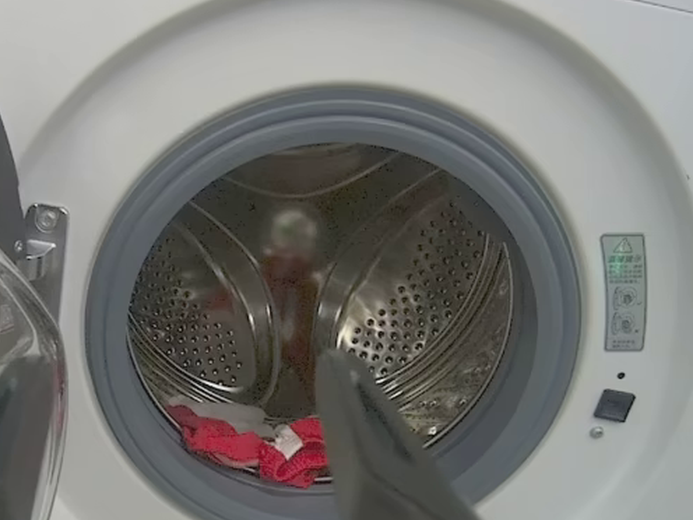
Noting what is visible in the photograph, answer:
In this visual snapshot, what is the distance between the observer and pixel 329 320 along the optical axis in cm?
82.1

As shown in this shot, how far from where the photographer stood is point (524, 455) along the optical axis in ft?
1.69

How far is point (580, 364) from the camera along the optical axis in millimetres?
505

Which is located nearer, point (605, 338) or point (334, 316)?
point (605, 338)

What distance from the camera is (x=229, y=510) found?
1.665 ft

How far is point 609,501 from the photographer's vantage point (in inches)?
20.96

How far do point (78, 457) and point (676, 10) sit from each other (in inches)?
18.51

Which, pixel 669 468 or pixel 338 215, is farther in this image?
pixel 338 215

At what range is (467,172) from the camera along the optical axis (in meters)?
0.44

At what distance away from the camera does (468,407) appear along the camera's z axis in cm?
56.3

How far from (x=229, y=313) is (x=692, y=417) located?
1.529 feet

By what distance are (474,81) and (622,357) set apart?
21.5 centimetres

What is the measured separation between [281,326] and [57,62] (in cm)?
50.7

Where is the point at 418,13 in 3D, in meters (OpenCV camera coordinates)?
(0.040, -0.140, 0.408)

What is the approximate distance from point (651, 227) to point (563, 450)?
0.546 ft

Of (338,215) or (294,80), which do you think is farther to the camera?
(338,215)

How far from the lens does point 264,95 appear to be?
1.353 ft

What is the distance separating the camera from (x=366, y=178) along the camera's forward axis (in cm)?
74.2

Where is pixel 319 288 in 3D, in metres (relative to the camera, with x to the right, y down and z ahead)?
(-0.032, 0.035, 0.811)

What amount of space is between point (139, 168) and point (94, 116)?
4.2 centimetres

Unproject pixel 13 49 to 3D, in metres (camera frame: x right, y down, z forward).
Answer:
(-0.191, -0.124, 0.366)
